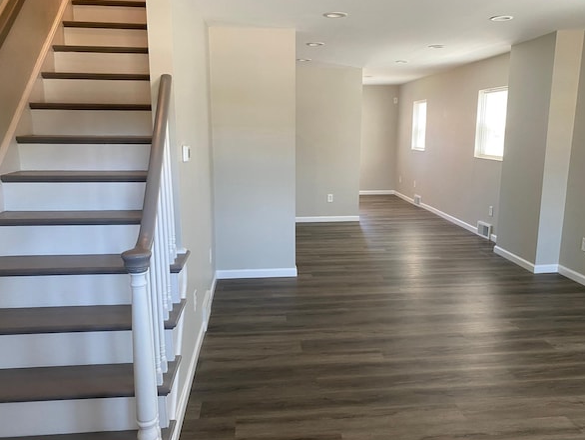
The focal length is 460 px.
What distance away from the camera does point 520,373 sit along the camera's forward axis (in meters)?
2.75

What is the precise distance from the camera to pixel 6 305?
7.31 ft

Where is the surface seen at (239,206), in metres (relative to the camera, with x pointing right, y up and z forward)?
(-0.53, 0.13, 4.54)

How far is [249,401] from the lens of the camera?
2.50 meters

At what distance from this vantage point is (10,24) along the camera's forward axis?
103 inches

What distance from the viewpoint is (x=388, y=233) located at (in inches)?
262

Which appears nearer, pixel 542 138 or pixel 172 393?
pixel 172 393

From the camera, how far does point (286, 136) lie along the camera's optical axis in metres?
4.45

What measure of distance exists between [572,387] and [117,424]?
8.08 feet

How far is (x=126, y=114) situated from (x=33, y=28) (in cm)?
83

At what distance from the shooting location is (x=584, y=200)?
429cm

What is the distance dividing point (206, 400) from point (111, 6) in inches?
131

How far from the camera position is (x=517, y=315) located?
364cm

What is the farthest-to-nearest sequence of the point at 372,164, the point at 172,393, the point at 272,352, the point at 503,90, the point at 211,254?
the point at 372,164 > the point at 503,90 > the point at 211,254 > the point at 272,352 > the point at 172,393

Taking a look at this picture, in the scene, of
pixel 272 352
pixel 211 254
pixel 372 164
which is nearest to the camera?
pixel 272 352

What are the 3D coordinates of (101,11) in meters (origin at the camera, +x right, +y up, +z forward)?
(-1.63, 1.77, 3.95)

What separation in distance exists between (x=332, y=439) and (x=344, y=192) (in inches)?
216

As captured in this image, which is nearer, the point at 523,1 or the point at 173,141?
the point at 173,141

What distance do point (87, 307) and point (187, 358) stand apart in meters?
0.65

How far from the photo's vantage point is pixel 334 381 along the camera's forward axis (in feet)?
8.84

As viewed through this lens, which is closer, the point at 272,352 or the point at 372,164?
the point at 272,352

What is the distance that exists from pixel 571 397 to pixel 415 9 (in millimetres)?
2904

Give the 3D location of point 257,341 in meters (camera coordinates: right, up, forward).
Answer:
(-0.25, -0.86, 3.23)
